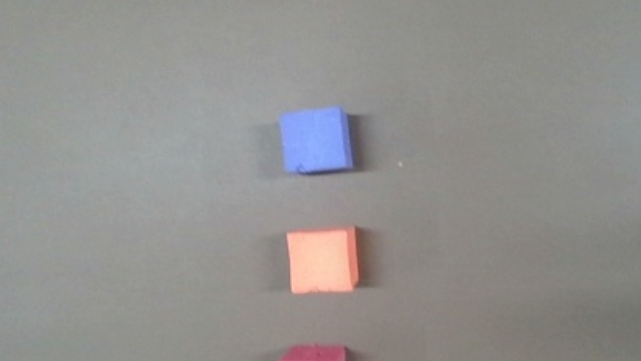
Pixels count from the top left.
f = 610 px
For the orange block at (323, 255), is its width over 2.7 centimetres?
yes
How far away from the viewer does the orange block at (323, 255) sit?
23.4 inches
